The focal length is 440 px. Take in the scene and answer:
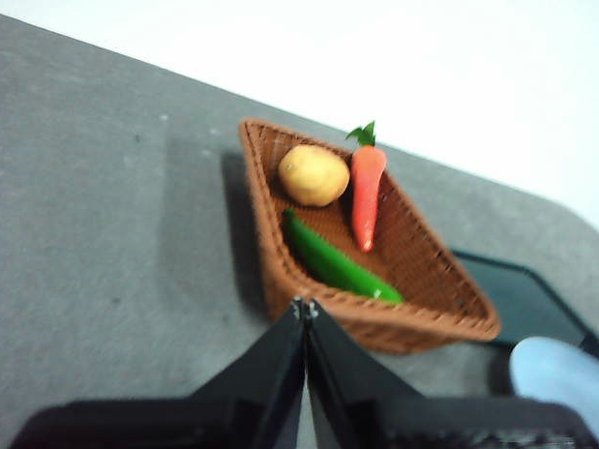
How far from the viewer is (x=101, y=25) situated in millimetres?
635

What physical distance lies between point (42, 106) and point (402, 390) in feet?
1.553

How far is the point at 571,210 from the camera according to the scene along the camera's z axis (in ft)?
3.638

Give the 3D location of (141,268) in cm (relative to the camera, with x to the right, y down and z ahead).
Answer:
(-11.2, 3.1, 31.5)

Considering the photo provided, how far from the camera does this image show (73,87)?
19.83 inches

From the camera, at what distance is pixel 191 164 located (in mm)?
469

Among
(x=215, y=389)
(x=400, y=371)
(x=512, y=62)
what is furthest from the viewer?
(x=512, y=62)

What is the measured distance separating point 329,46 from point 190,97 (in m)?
0.254

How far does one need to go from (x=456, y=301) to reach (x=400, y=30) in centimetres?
53.9

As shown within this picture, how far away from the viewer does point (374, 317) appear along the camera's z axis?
0.915ft

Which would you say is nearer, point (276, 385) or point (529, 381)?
point (276, 385)

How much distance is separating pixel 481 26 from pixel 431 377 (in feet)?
2.189

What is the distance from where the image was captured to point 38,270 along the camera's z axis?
27.6 centimetres

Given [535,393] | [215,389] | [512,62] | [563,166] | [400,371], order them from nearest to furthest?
1. [215,389]
2. [400,371]
3. [535,393]
4. [512,62]
5. [563,166]

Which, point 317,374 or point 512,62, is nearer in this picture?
point 317,374

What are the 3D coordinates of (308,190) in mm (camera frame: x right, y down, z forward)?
(9, -35, 443)

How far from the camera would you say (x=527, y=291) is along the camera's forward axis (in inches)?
22.38

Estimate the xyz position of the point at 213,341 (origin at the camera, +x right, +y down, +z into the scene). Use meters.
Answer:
(-0.056, 0.076, 0.289)

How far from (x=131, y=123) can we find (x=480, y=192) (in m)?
0.677

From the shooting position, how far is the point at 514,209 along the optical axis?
0.881 meters

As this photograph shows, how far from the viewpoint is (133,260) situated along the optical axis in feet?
1.041

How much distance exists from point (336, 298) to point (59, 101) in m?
0.376

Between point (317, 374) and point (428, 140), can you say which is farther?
point (428, 140)
